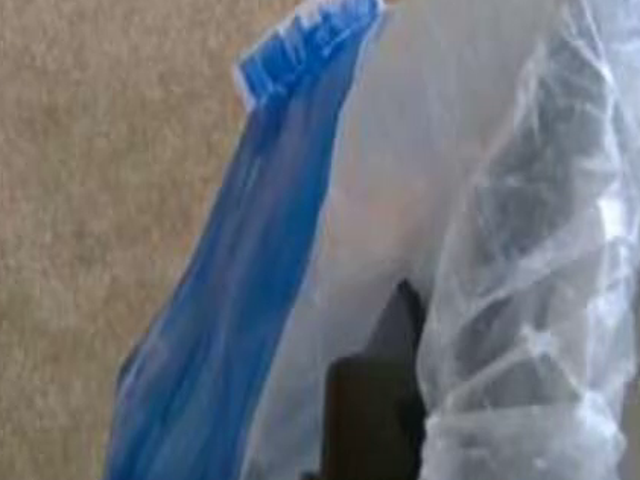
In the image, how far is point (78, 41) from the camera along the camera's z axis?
21.51 inches

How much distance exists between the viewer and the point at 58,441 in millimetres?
439

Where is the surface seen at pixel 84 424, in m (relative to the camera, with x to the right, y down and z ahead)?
(-0.140, 0.083, 0.448)

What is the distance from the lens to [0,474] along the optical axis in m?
0.421

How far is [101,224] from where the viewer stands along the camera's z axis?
50.1 centimetres

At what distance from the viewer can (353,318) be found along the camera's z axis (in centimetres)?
14.2

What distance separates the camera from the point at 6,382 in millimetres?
442

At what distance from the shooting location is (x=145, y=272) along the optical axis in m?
0.500

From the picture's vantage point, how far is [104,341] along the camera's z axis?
47.1cm

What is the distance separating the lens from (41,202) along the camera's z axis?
1.613 ft
